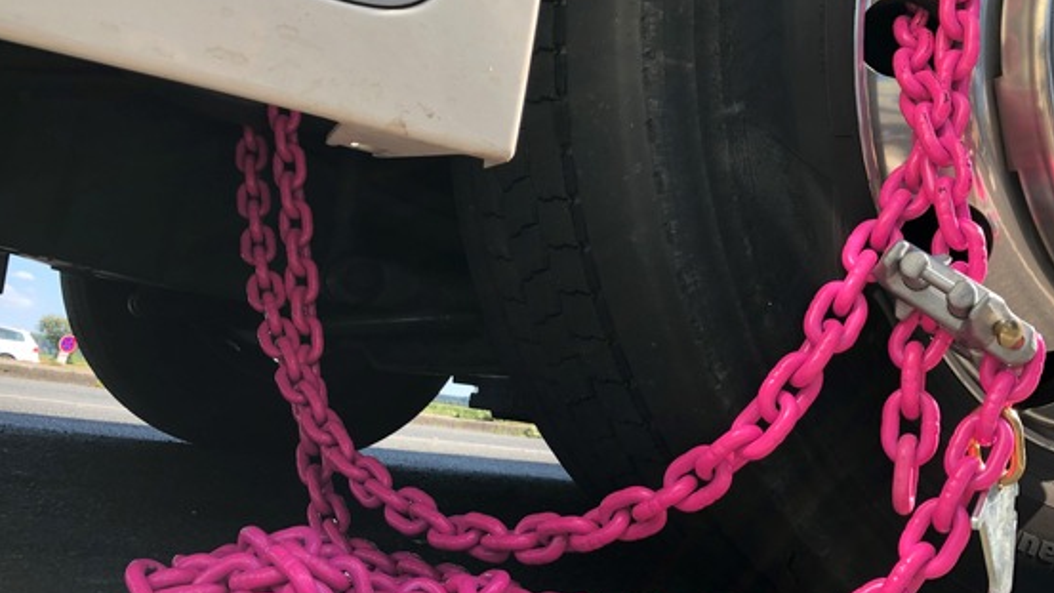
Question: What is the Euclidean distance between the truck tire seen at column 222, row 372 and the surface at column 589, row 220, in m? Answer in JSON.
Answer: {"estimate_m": 1.84}

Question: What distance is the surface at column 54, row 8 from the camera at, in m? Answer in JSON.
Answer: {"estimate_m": 1.86}

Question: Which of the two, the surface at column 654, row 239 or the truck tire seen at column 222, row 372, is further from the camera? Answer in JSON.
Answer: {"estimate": "truck tire seen at column 222, row 372"}

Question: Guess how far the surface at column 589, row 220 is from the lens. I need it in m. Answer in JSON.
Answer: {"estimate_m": 2.17}

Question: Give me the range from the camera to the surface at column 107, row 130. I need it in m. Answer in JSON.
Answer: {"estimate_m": 2.66}

